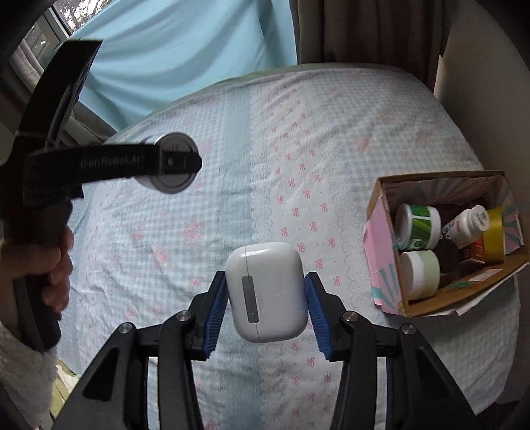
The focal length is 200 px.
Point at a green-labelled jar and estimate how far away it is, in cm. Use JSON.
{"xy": [419, 227], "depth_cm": 21.5}
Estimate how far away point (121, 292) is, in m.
0.37
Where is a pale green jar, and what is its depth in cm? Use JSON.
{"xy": [421, 273], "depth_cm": 19.4}
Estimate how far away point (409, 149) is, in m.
0.33
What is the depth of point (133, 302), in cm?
34.8
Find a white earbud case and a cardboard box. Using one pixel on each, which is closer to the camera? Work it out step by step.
White earbud case: pixel (267, 291), depth ≈ 10.3 cm
Cardboard box: pixel (431, 306), depth ≈ 15.8 cm
Compare the depths: 10.3 < 15.8
Closer: white earbud case
